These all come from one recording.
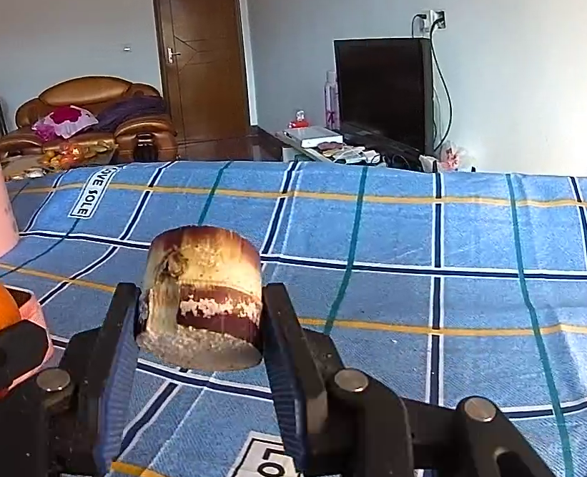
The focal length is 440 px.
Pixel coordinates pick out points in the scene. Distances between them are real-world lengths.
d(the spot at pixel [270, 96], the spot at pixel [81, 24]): 201 centimetres.
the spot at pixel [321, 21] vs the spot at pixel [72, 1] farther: The spot at pixel [72, 1].
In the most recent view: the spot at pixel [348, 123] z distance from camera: 218 centimetres.
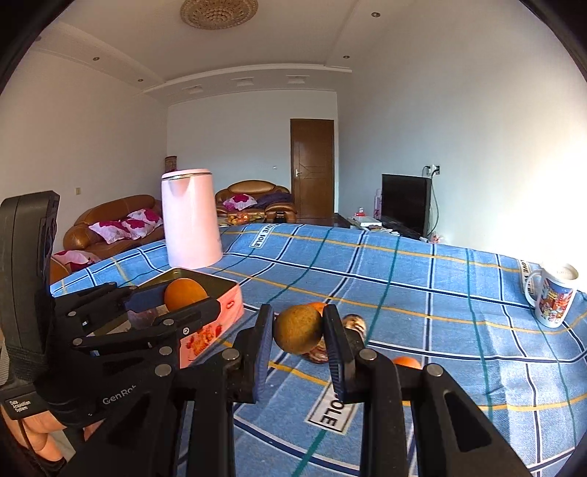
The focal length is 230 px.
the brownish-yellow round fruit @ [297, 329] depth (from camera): 10 centimetres.
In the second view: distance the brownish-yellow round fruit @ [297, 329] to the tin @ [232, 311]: 21 centimetres.
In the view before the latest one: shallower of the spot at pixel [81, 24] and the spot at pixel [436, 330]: The spot at pixel [436, 330].
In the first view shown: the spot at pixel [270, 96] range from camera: 395 centimetres.
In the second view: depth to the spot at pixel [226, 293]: 28 centimetres.
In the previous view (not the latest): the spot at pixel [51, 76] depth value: 359 centimetres.
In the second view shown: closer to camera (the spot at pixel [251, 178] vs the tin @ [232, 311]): The tin @ [232, 311].
